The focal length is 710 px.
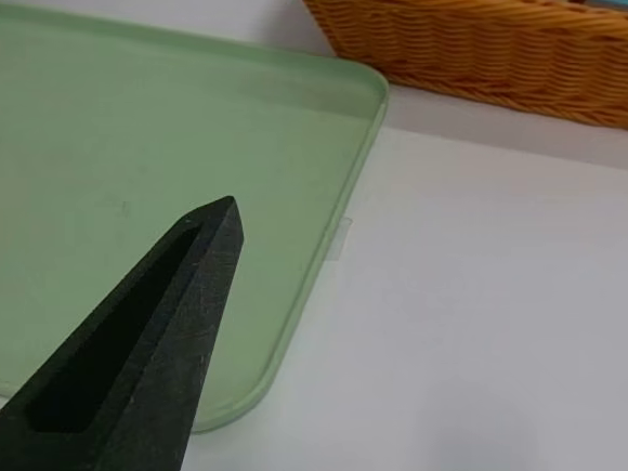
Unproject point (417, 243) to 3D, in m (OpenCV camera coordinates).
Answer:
(0.054, 0.004, 0.358)

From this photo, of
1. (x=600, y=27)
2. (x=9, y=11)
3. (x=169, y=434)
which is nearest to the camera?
(x=169, y=434)

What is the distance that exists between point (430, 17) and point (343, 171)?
0.098 m

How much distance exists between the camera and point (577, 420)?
278 millimetres

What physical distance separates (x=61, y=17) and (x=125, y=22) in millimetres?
45

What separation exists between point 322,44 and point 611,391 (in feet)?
1.026

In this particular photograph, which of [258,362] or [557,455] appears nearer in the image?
[557,455]

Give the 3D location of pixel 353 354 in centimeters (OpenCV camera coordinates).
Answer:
(1.8, 5.2, 31.1)

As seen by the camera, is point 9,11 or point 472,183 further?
point 9,11

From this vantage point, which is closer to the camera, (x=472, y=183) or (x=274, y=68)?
(x=472, y=183)

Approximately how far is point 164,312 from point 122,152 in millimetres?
331

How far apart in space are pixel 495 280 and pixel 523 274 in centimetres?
1.6

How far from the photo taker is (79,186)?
396mm

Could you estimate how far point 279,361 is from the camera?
12.11 inches

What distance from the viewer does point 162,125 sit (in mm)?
432

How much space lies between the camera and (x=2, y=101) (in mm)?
453

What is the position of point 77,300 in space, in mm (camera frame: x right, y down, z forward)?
(-103, 30, 340)

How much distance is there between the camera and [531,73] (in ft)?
1.332

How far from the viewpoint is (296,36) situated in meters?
0.507

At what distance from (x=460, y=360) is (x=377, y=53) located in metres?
0.216

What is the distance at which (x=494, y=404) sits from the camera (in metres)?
0.287

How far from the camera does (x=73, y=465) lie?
0.078 meters

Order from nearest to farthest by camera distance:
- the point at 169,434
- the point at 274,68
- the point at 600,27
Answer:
the point at 169,434
the point at 600,27
the point at 274,68
